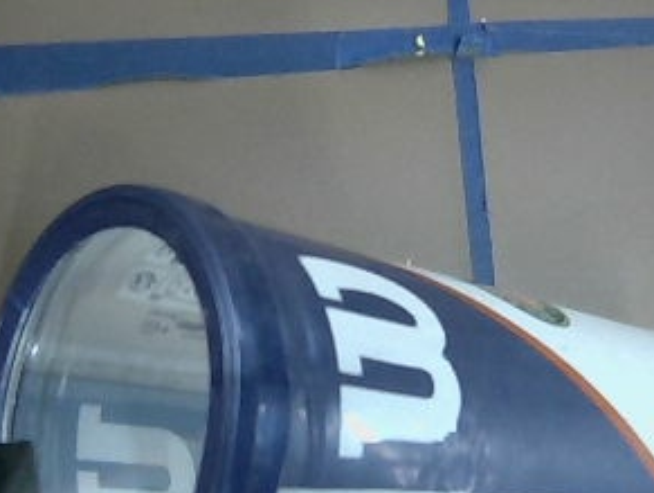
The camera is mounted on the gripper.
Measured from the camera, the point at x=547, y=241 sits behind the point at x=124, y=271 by 0.145 m.
